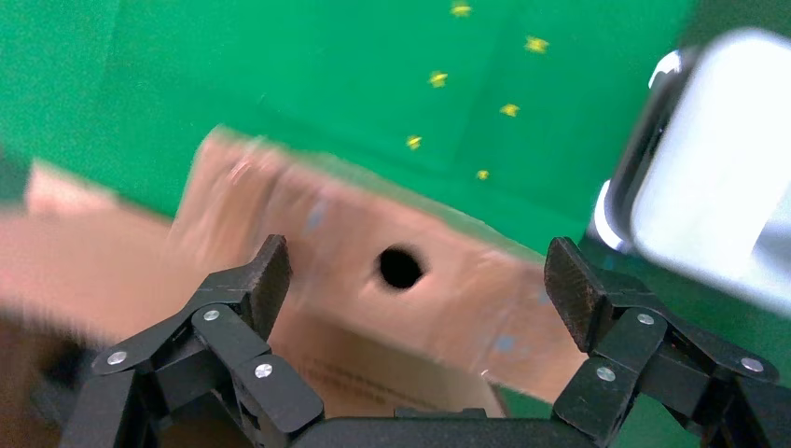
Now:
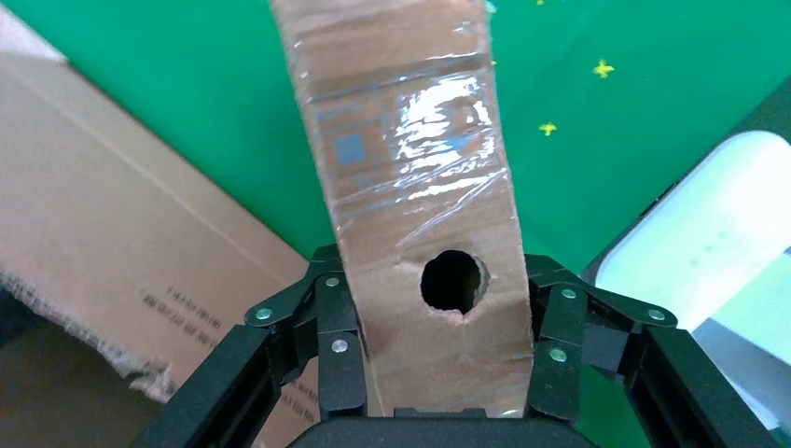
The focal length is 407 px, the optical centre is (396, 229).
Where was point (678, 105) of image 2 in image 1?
[614, 47]
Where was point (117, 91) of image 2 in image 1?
[164, 209]
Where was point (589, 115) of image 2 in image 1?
[540, 85]
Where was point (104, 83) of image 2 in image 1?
[153, 206]
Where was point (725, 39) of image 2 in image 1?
out of view
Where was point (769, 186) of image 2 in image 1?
[766, 81]
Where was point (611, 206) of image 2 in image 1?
[593, 153]
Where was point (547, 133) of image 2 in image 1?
[510, 113]
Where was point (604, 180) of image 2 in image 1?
[577, 133]
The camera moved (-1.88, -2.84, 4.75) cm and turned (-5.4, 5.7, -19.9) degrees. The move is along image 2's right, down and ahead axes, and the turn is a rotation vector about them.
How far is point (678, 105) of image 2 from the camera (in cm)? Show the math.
Match in image 1: (614, 47)
Lens distortion: small
Corrected for the turn = (614, 47) rotated by (5.4, -5.7, 19.9) degrees = (625, 90)
Disparity in x = 625 - 678 = -53 px
Pixels from centre = 625 - 396 = 229 px
Depth = (focal length × move right - pixels from centre × move ahead) / disparity = (407 × (-1.88) - 229 × 4.75) / (-53) = (-765.16 - 1087.75) / (-53) = -1852.91 / (-53) = 35.0 cm
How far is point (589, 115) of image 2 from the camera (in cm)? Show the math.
Match in image 1: (540, 85)
Lens distortion: small
Corrected for the turn = (540, 85) rotated by (5.4, -5.7, 19.9) degrees = (547, 99)
Disparity in x = 547 - 589 = -42 px
Pixels from centre = 547 - 396 = 151 px
Depth = (focal length × move right - pixels from centre × move ahead) / disparity = (407 × (-1.88) - 151 × 4.75) / (-42) = (-765.16 - 717.25) / (-42) = -1482.41 / (-42) = 35.3 cm
